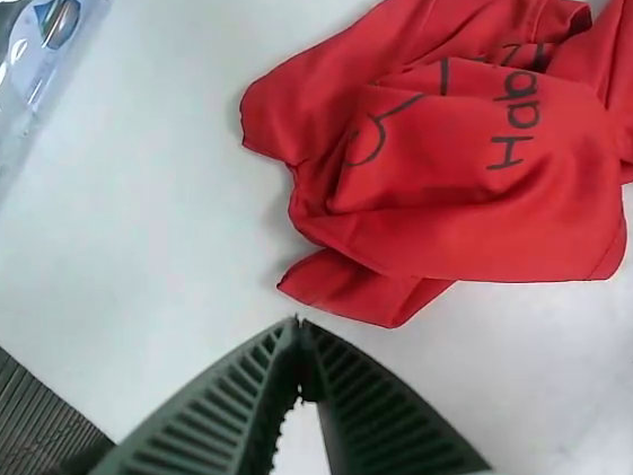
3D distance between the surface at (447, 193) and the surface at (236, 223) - 12.0 cm
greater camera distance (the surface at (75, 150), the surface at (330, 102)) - the surface at (75, 150)
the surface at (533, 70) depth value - 22.9 cm
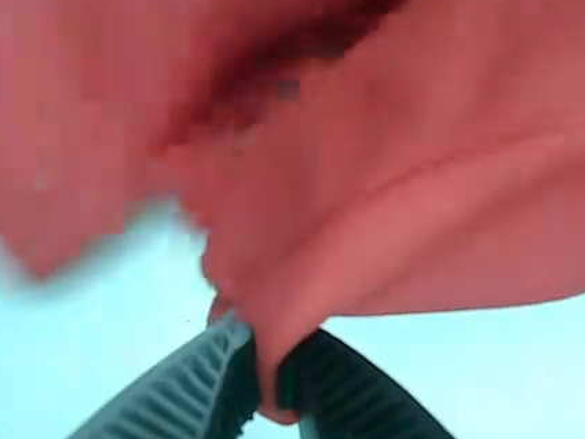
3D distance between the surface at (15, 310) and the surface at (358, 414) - 15.6 cm
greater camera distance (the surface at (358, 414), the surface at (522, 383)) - the surface at (522, 383)
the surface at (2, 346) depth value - 22.1 cm
